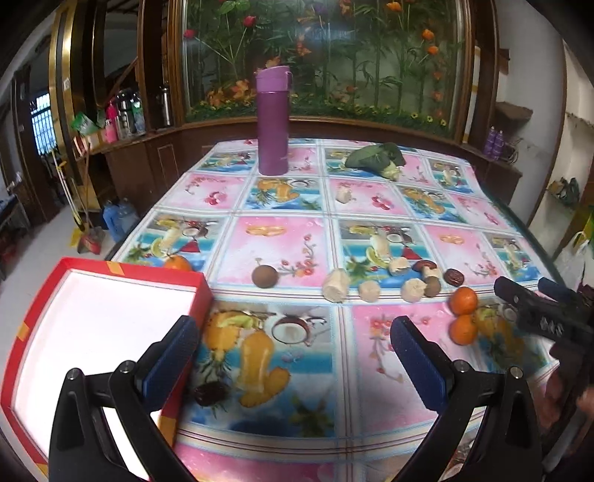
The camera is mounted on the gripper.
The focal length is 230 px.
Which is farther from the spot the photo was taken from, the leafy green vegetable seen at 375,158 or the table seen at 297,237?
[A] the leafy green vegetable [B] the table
A
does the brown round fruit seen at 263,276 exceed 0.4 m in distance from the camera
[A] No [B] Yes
A
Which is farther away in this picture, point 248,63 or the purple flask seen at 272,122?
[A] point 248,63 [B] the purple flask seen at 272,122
A
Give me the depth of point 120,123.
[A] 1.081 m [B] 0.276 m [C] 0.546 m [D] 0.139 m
A
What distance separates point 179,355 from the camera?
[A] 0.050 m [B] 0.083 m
B
